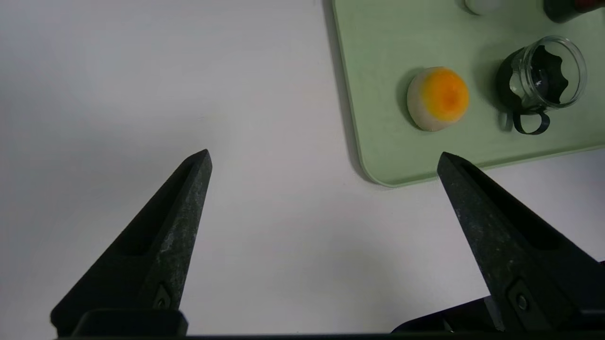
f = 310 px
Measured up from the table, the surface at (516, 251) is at 22.6cm.
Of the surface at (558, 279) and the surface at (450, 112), the surface at (450, 112) is lower.
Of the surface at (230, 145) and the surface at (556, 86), the surface at (556, 86) is higher.
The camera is 29.2cm above the table.
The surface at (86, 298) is 21.7cm above the table.
